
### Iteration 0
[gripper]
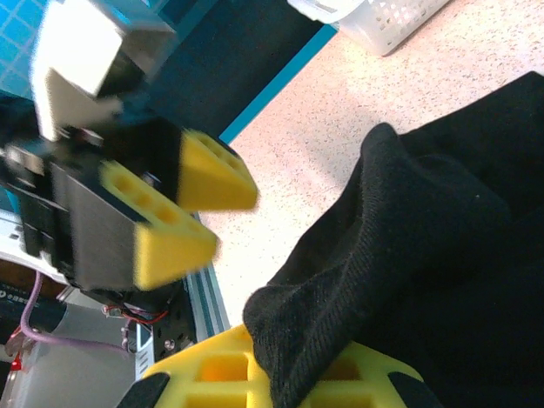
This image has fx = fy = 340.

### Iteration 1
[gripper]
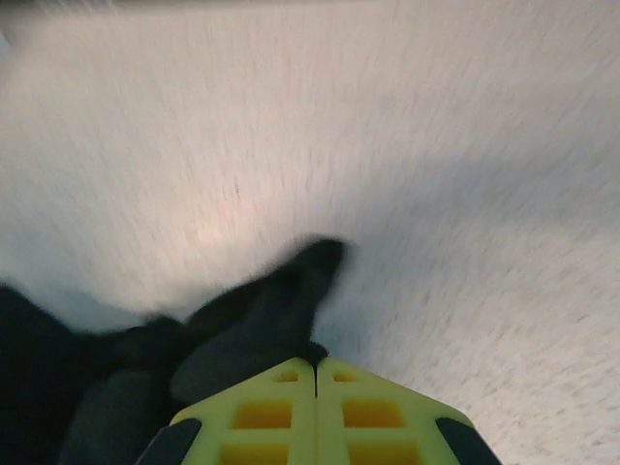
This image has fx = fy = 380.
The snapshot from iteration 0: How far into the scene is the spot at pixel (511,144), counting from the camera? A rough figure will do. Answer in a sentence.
The spot at pixel (511,144) sits about 0.27 m away.
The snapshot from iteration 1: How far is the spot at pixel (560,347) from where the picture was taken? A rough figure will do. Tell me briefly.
Close to 0.28 m.
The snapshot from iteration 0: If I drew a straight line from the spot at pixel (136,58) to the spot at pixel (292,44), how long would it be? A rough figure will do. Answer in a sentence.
My estimate is 0.59 m.
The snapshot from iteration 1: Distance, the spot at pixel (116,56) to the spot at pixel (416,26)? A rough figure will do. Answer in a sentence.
It's about 0.37 m.
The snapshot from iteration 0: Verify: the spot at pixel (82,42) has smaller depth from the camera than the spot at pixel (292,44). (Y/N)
Y
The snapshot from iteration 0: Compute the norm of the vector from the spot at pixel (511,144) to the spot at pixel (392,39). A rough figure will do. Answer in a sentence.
The distance is about 0.25 m.
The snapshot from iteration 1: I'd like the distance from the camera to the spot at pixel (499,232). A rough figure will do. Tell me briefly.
Estimated at 0.31 m.
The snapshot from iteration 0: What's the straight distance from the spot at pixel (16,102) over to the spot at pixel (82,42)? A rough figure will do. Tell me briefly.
About 0.09 m, straight-line.
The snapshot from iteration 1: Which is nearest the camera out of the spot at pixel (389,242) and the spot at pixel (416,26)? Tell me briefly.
The spot at pixel (389,242), by the look of it.
